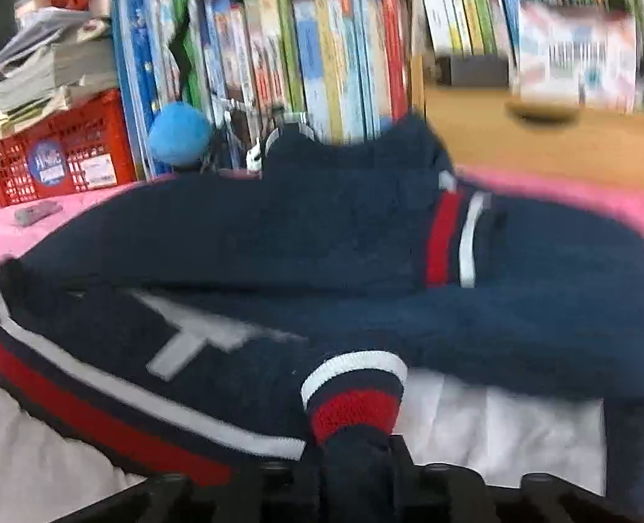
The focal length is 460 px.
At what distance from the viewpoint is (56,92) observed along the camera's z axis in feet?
1.59

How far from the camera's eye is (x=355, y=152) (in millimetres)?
445

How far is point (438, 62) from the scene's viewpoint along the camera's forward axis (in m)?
0.42

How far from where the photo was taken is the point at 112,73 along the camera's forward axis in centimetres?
53.6

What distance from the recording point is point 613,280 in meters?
0.21

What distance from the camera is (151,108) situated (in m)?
0.54

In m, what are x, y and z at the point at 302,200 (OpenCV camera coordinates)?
(-0.014, -0.044, 0.331)

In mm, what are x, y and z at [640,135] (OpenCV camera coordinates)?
(293, -133, 352)

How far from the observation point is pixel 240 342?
8.60 inches

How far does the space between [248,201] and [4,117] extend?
54.1 centimetres

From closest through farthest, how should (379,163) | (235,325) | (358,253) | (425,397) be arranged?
(425,397), (235,325), (358,253), (379,163)

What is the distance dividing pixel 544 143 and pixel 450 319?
0.902ft

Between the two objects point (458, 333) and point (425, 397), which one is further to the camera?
point (458, 333)

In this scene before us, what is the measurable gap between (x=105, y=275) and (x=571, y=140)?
41.3 centimetres

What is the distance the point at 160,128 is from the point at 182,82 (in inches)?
2.70

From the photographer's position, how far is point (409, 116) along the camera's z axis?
390mm

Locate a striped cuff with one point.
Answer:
(355, 395)

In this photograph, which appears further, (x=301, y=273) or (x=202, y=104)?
(x=202, y=104)
